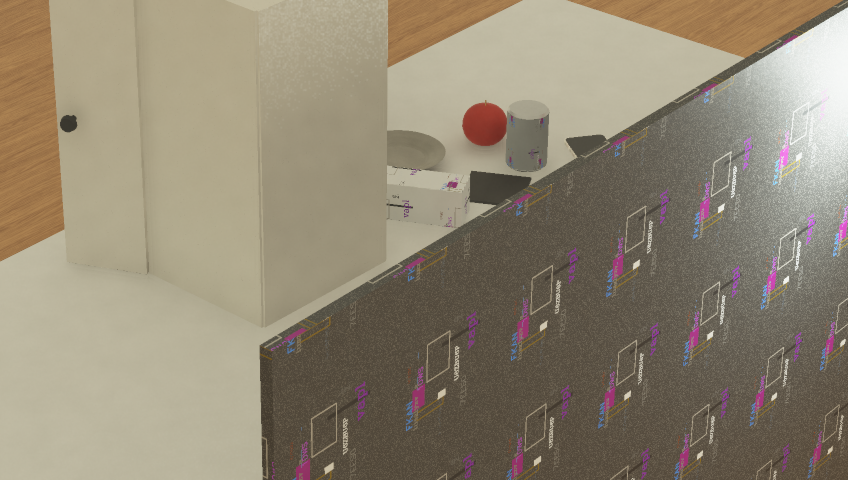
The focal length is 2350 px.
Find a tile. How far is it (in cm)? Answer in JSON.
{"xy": [495, 187], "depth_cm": 410.3}
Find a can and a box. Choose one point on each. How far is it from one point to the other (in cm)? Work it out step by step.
Can: pixel (527, 135), depth ≈ 412.5 cm
Box: pixel (427, 196), depth ≈ 396.6 cm
Offset across the image ≈ 20.7 cm
Depth offset = 412.5 - 396.6 = 15.9 cm
Straight-line distance = √(offset across the image² + depth offset²) = √(20.7² + 15.9²) = 26.1 cm
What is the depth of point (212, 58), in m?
3.53
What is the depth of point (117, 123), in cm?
370.4
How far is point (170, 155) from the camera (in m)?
3.69
